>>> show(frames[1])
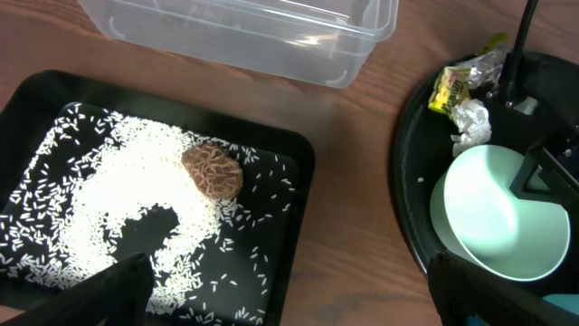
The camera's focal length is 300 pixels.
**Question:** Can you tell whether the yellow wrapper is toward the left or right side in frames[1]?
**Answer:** right

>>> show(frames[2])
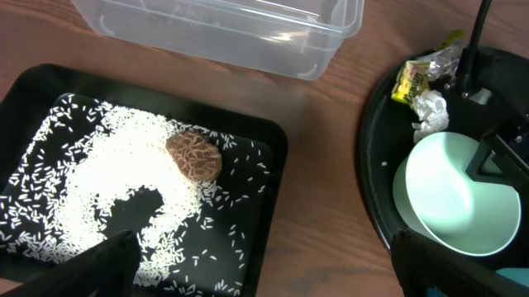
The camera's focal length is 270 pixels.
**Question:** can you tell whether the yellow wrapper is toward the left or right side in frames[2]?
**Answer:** right

